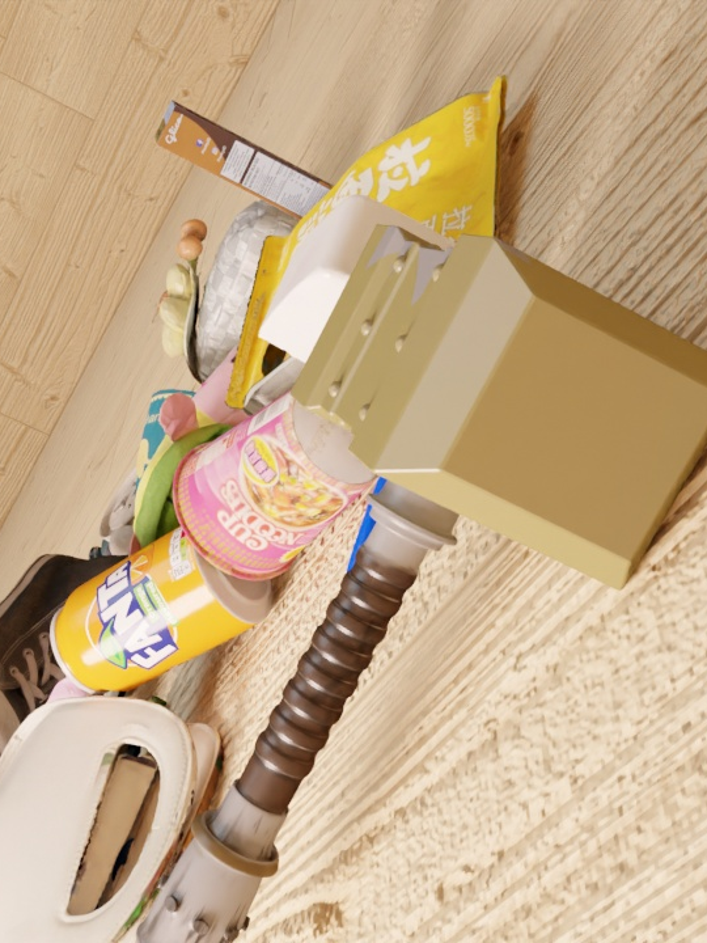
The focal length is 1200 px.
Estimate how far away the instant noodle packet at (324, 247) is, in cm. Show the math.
Opposite edges: (504, 78), (228, 405)
Physical size ≈ 27.4 cm
Size in the image = sqrt((504 - 228)^2 + (405 - 78)^2) = 428 px
Distance = focal length * physical size / size in the image = 1200 * 27.4 / 428 = 76.8 cm
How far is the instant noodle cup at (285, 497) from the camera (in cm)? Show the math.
Opposite edges: (202, 556), (341, 426)
Physical size ≈ 11.5 cm
Size in the image = sqrt((341 - 202)^2 + (556 - 426)^2) = 190 px
Distance = focal length * physical size / size in the image = 1200 * 11.5 / 190 = 72.6 cm
